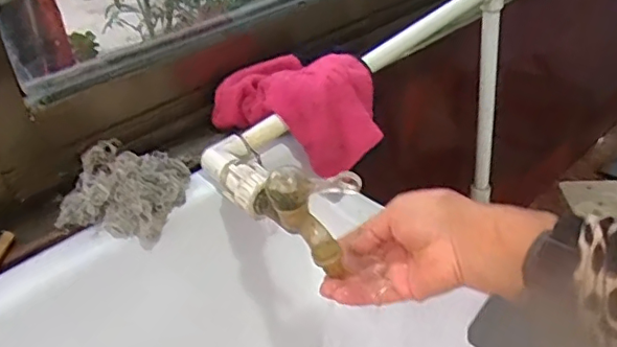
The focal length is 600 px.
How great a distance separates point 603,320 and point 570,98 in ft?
5.31

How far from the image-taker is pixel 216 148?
55.3 cm

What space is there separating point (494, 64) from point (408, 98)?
34.1 centimetres

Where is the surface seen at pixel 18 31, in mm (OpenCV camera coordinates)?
(-1201, -587, 2469)

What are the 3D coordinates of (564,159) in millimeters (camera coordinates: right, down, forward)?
(616, -34, 1437)

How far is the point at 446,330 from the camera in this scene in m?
0.60

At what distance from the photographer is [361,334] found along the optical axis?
72.0 cm

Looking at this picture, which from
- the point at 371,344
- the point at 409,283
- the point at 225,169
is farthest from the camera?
the point at 371,344

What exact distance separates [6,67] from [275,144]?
25.0 centimetres

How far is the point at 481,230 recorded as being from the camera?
40.8cm

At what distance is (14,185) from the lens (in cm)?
51.8

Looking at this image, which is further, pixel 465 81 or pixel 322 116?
pixel 465 81

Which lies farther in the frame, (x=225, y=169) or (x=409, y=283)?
(x=225, y=169)

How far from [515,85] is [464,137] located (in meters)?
0.70

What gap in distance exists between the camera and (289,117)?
583mm

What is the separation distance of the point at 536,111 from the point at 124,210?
1.56 meters

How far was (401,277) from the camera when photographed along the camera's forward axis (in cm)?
46.5

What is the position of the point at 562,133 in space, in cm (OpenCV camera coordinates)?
(76.3, -12.1, 179.5)

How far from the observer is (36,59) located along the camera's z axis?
2558 mm

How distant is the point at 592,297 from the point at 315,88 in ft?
1.07

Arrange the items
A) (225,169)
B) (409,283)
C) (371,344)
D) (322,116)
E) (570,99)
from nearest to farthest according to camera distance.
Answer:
1. (409,283)
2. (225,169)
3. (322,116)
4. (371,344)
5. (570,99)

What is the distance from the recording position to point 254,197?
1.625 feet

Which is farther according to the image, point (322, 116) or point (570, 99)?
point (570, 99)
